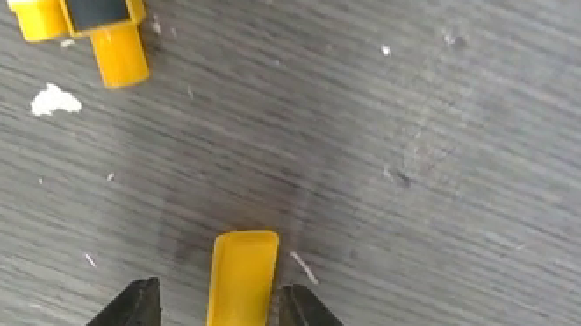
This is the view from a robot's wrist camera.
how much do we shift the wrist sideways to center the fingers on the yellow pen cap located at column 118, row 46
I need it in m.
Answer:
0.018 m to the left.
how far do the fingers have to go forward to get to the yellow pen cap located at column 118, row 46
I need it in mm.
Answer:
I'd say 23 mm.
